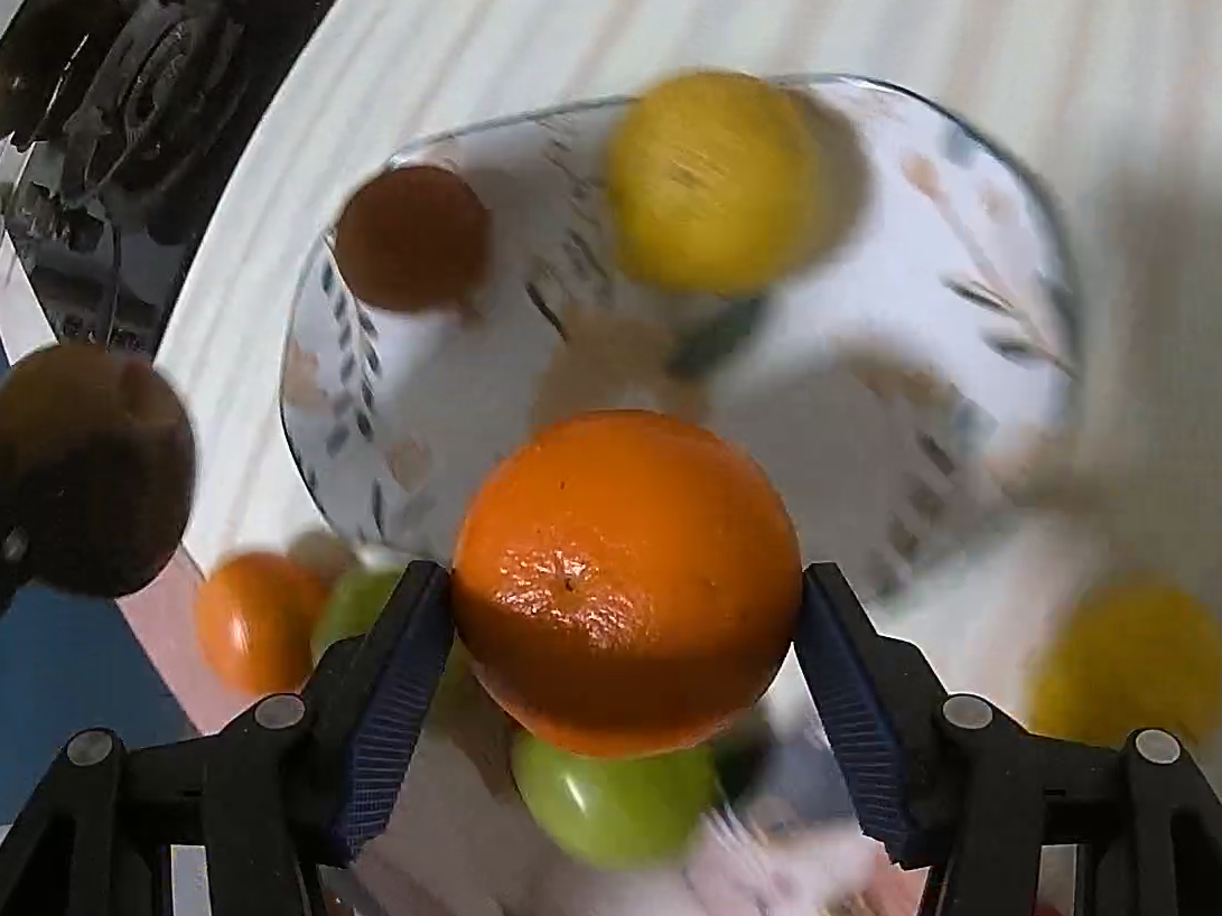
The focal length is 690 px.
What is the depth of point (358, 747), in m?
0.07
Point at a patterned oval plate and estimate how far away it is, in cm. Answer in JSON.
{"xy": [895, 381], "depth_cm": 18.6}
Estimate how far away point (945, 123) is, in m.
0.17
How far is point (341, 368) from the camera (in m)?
0.27
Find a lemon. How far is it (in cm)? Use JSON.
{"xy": [715, 153], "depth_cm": 15.8}
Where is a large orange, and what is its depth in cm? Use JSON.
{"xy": [627, 558], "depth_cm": 9.9}
